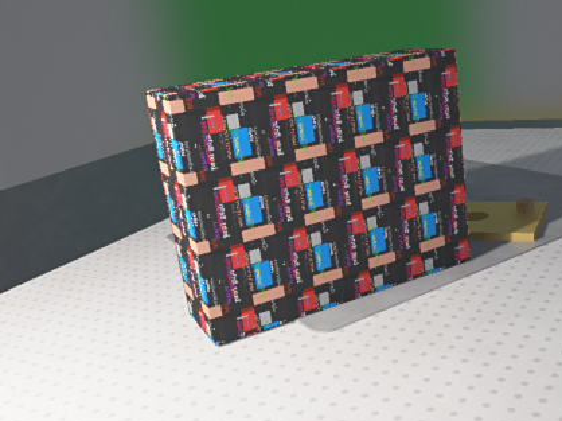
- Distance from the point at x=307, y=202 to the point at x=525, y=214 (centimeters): 29 centimeters
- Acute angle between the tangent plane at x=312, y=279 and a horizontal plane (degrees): 90°
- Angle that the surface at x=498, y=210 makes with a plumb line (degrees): 90°
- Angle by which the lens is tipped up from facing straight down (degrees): 74°
